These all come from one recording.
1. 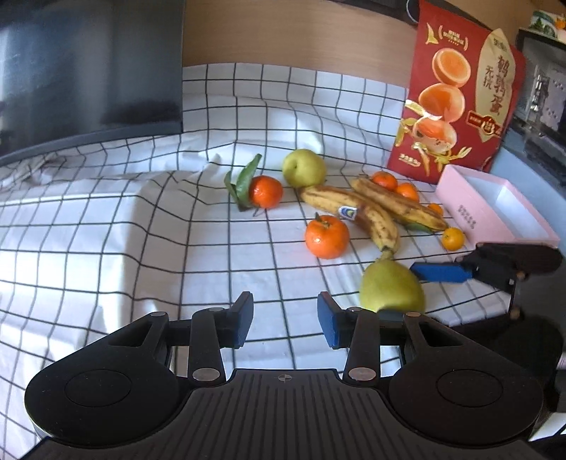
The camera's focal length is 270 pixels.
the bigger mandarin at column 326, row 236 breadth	5 cm
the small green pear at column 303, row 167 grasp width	6 cm
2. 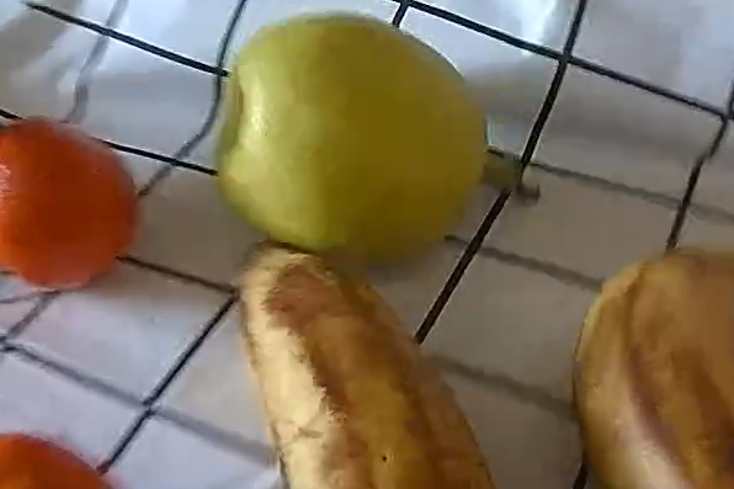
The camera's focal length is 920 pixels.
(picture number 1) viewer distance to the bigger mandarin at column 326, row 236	26 cm
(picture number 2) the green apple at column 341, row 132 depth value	20 cm
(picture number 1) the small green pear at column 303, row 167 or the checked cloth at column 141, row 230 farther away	the small green pear
